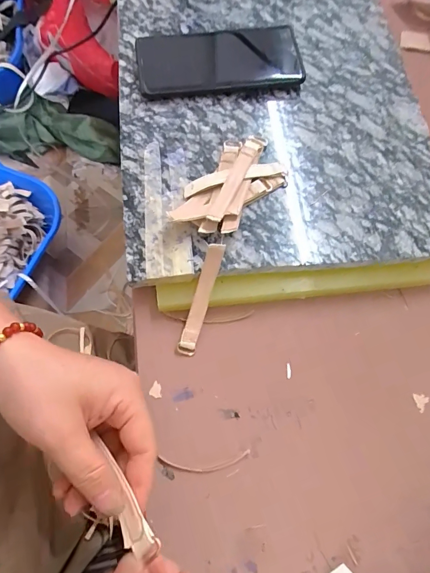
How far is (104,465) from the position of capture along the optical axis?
8.57 inches

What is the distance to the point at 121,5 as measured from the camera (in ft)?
1.323

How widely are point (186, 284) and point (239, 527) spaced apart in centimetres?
19.0

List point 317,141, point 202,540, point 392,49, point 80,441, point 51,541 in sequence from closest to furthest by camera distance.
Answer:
point 80,441 → point 202,540 → point 51,541 → point 317,141 → point 392,49

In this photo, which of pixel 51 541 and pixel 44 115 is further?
pixel 44 115

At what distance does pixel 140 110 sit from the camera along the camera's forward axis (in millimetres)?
359

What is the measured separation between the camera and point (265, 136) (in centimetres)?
35.8

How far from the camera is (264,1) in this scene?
415mm

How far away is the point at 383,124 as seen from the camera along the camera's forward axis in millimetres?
367

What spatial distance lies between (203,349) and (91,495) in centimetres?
14.0

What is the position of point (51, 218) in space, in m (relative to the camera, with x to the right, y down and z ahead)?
(-0.435, -0.182, 1.008)

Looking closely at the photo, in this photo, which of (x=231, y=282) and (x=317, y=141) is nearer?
(x=231, y=282)

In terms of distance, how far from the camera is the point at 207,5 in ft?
1.341

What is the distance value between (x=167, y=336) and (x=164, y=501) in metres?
0.127

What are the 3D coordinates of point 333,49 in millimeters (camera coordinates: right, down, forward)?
(124, -248, 395)

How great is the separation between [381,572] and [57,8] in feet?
4.293

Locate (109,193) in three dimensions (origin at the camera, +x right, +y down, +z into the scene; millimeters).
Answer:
(-320, -284, 1152)

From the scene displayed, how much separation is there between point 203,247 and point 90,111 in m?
1.007

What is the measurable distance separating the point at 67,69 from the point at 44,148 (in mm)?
244

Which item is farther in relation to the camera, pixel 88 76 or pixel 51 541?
pixel 88 76

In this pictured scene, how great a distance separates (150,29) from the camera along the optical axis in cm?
39.1

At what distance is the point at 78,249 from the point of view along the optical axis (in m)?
1.101

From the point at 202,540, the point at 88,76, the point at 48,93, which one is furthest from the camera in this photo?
the point at 48,93
